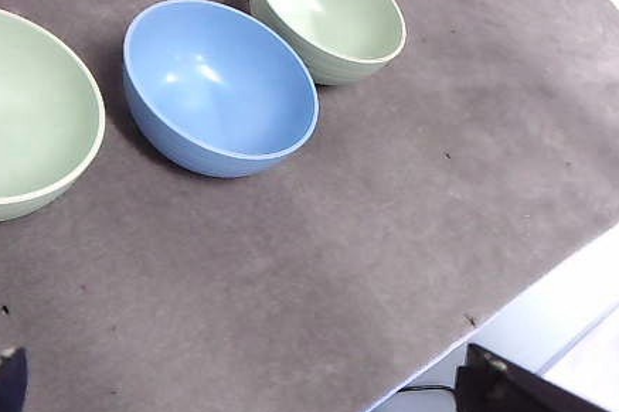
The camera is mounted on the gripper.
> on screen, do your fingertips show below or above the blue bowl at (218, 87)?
Below.
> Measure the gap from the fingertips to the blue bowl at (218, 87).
37.5 centimetres.
